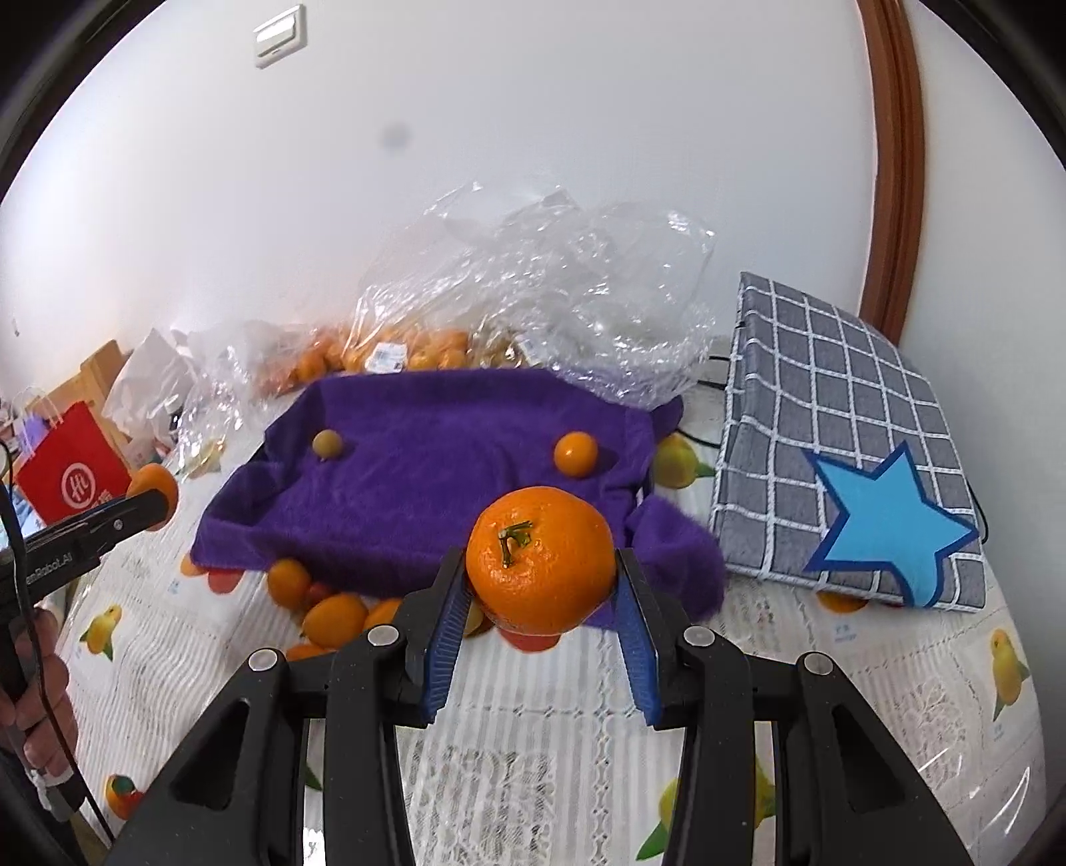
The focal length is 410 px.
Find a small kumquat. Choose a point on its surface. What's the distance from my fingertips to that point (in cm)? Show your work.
Where the fingertips would meet: at (544, 566), depth ≈ 12.9 cm
Small kumquat: at (575, 453), depth ≈ 28.4 cm
Forward = object depth − fingertip depth = 28.4 − 12.9 = 15.5 cm
Right of the fingertips ≈ 2.3 cm
Down from the fingertips ≈ -3.6 cm
Distance = √(forward² + right² + down²) = √(15.5² + 2.3² + (-3.6)²) = 16.1 cm
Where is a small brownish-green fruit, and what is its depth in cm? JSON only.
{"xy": [328, 443], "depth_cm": 32.5}
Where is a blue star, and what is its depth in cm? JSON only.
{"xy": [844, 472], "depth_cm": 24.8}
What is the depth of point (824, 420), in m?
0.280
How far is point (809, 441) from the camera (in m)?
0.274
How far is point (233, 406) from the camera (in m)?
0.377
